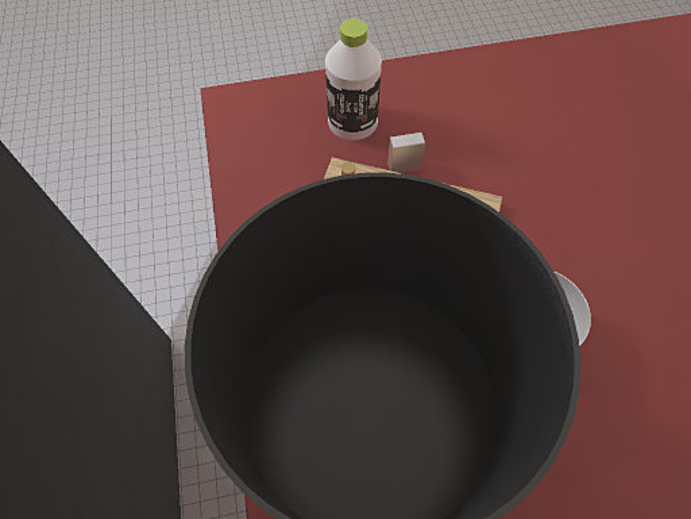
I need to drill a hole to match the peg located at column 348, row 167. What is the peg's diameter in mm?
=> Approx. 16 millimetres
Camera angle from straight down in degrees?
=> Approx. 28°
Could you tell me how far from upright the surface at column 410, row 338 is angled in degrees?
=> Approx. 90°
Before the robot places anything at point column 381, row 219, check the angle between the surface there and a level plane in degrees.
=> Approx. 90°
